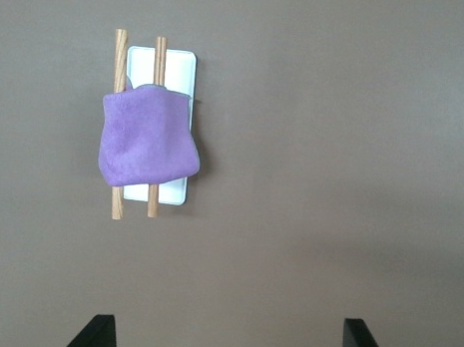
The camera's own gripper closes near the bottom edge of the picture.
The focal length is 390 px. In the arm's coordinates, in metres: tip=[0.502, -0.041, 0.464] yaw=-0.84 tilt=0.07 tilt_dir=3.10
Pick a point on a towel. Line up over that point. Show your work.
Towel: pixel (149, 138)
Where the gripper would land: (262, 192)
Error right in the picture ≈ -0.142 m
Error up in the picture ≈ 0.090 m
Picture right, in the arm's axes = (cos(yaw), sin(yaw)) = (cos(-0.84), sin(-0.84)) = (0.667, -0.745)
Picture up, in the arm's axes = (-sin(yaw), cos(yaw)) = (0.745, 0.667)
Move = error right × picture right + error up × picture up = -0.142 × (0.667, -0.745) + 0.090 × (0.745, 0.667) = (-0.028, 0.166) m
Target = tip + move = (0.502, -0.041) + (-0.028, 0.166) = (0.474, 0.125) m
Distance to move = √((-0.028)² + 0.166²) = 0.168 m
Lined up before the move (within 0.02 m)? 0.168 ≥ 0.02, so no
